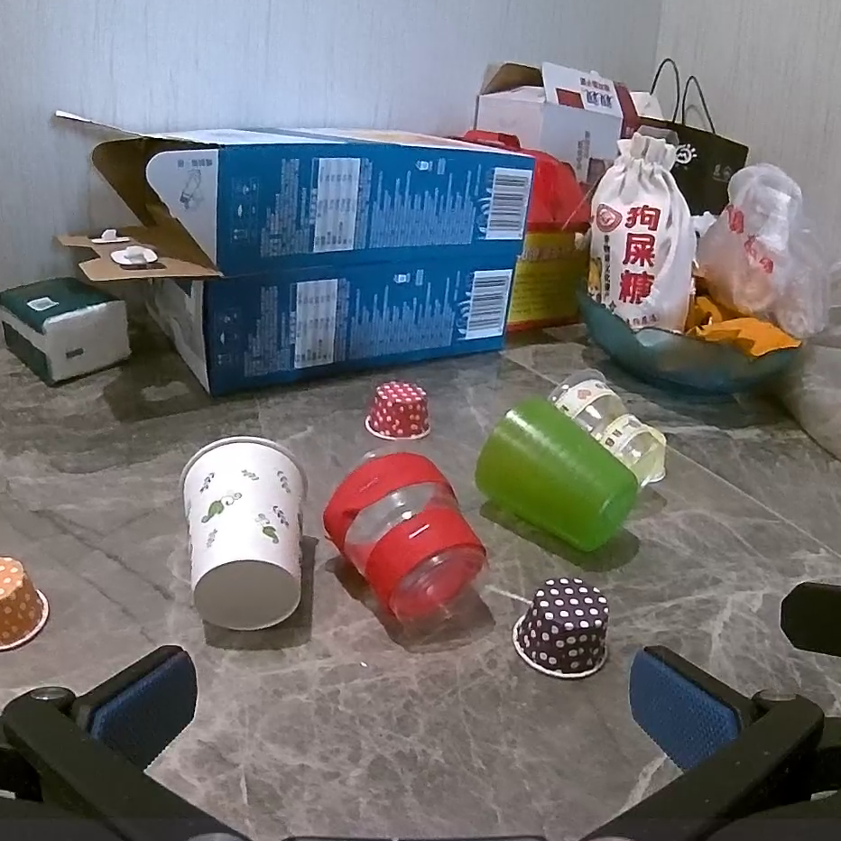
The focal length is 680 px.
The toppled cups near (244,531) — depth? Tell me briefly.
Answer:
Estimated at 31.2 cm.
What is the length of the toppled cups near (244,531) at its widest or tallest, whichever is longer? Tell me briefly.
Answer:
10.3 cm end to end.
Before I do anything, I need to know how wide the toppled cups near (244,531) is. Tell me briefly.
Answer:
Best guess: 5.8 cm.
